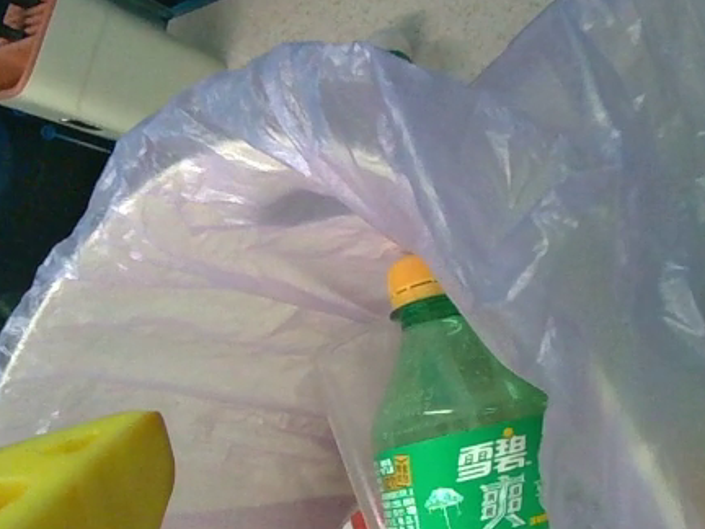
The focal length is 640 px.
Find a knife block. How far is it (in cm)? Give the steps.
Location: (87, 53)
Opposite edges: (83, 124), (124, 10)
Size in pixels = √((124 − 83)² + (124 − 10)²) = 121 px
Actual size ≈ 12.5 cm
Depth = focal length × actual size / size in pixels = 640 × 12.5 / 121 = 66.1 cm
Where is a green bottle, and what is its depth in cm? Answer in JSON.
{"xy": [464, 461], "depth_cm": 18.8}
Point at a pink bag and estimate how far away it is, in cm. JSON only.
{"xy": [234, 297], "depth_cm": 22.9}
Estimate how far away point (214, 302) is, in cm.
22.8
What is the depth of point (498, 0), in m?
0.528
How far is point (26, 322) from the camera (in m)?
0.204
